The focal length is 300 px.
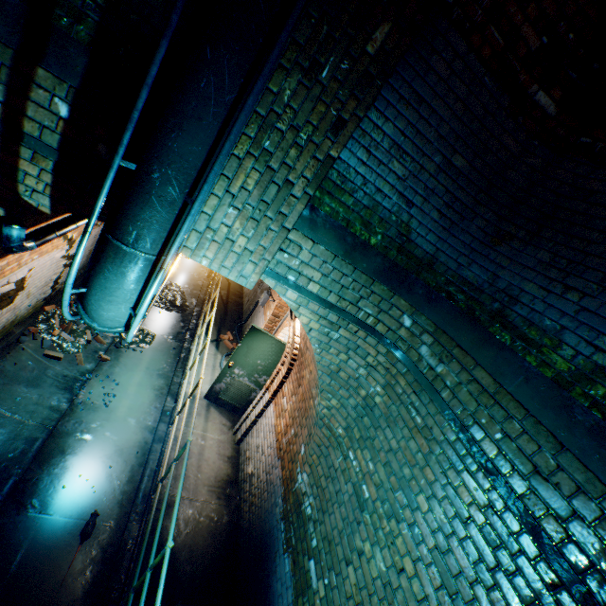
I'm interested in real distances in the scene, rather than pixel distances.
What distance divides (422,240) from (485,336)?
1.09 meters

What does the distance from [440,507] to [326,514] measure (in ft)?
4.87

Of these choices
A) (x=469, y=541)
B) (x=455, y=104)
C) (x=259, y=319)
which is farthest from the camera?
(x=259, y=319)

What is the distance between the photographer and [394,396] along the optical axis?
130 inches

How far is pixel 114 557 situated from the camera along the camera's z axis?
4473 mm

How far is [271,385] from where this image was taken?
581 cm

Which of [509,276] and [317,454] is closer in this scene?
[509,276]

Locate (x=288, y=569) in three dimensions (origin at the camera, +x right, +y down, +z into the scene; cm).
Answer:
(-17, 309, 352)

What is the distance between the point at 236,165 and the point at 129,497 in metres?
5.77

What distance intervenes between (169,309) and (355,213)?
892 cm

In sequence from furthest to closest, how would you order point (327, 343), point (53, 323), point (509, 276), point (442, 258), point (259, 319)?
point (259, 319), point (53, 323), point (327, 343), point (442, 258), point (509, 276)

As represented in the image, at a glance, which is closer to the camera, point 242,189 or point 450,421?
point 242,189

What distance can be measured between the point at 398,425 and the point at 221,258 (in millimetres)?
2435

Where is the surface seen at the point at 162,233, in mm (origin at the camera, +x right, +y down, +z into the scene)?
(-984, -487, 2121)

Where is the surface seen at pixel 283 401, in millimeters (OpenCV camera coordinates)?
(-341, 1723, 5328)

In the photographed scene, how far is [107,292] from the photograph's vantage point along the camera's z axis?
2.23m

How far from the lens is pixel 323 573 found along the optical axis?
309 cm

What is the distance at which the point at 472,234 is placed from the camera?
302 centimetres

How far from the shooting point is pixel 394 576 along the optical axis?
250 cm

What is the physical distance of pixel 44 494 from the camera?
458 centimetres

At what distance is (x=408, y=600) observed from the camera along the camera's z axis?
2.33m

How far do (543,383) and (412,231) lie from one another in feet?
5.53

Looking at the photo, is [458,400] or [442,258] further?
[442,258]
